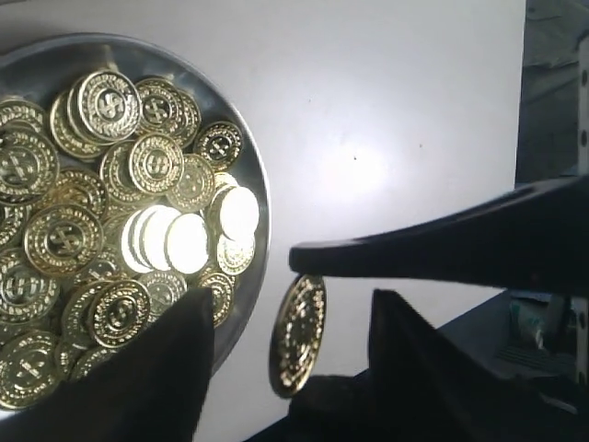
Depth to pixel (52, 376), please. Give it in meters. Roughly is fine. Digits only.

0.21

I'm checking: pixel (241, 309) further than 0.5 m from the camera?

No.

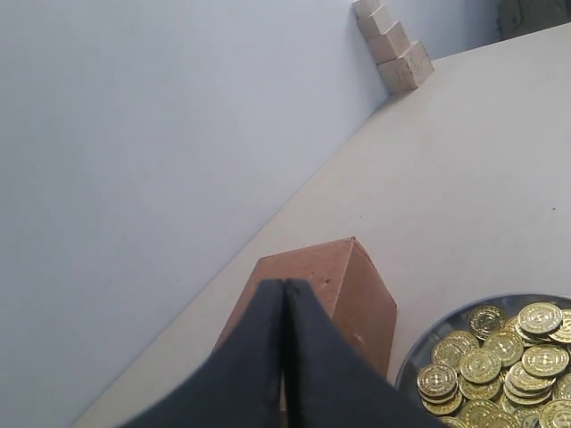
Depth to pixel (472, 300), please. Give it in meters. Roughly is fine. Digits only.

0.45

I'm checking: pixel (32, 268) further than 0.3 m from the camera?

Yes.

